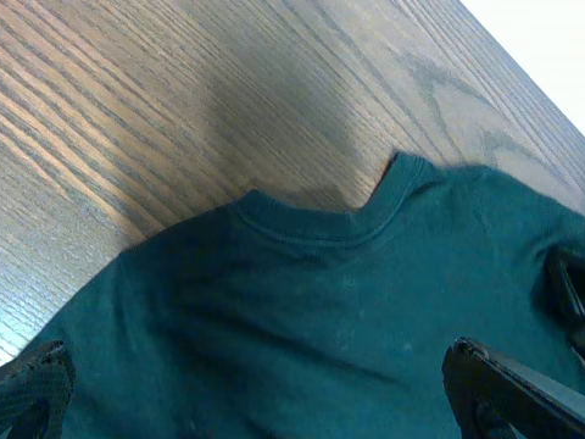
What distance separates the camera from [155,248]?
227mm

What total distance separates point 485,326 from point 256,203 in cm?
21.2

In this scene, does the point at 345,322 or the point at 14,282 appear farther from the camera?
the point at 345,322

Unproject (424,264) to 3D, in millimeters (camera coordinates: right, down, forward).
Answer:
(99, 34, 307)

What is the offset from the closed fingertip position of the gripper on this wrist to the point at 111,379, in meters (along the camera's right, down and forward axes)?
(-0.090, 0.053, 0.112)

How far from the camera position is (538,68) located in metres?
0.397

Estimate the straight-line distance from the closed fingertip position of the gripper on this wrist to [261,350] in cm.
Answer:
15.9

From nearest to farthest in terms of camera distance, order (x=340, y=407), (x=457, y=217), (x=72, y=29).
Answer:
(x=72, y=29)
(x=340, y=407)
(x=457, y=217)

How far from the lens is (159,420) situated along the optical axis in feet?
0.703

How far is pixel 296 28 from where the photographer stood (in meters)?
0.292

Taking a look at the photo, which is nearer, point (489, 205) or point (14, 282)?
point (14, 282)

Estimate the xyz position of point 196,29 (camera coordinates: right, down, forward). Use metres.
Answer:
(-0.064, -0.126, 0.257)

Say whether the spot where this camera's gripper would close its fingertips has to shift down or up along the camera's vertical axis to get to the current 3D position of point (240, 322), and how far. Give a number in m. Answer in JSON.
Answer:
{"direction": "down", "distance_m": 0.030}

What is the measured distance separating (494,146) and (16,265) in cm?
37.4

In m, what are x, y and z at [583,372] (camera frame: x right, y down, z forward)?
(0.257, 0.136, 0.369)

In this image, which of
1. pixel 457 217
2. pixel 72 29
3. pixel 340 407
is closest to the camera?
pixel 72 29

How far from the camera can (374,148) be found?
0.307m

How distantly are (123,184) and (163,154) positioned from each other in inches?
1.21

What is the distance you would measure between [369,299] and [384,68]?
0.182 m

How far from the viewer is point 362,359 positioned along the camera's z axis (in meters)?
0.274

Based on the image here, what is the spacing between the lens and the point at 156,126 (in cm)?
23.7

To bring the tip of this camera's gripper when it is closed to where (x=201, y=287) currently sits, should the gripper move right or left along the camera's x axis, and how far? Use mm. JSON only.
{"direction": "left", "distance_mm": 46}

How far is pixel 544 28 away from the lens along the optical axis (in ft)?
1.208

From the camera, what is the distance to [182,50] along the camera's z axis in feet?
0.824

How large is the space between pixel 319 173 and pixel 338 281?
0.249 ft

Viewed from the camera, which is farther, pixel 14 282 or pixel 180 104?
pixel 180 104

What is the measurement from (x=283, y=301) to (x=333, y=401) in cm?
7.5
